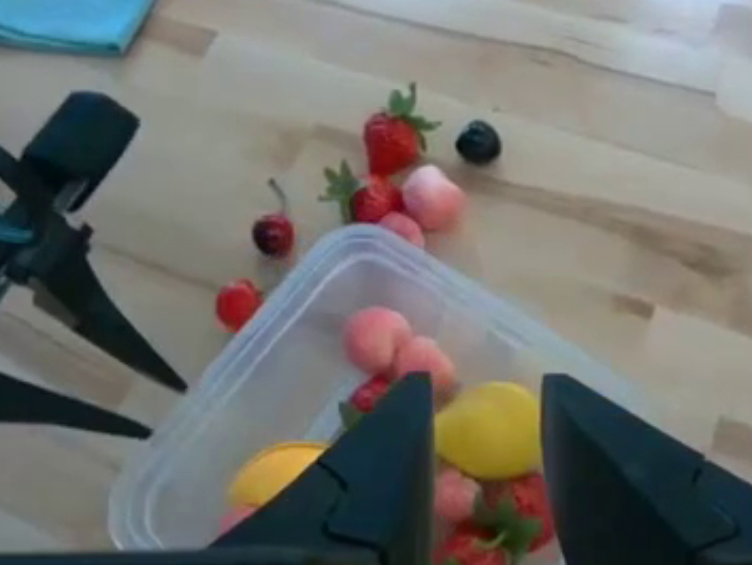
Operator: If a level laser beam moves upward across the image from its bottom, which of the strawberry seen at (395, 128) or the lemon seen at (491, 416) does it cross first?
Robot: the lemon
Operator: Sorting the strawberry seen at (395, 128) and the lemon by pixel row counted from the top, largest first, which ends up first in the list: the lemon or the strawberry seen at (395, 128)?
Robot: the lemon
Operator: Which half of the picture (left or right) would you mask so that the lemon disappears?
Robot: right
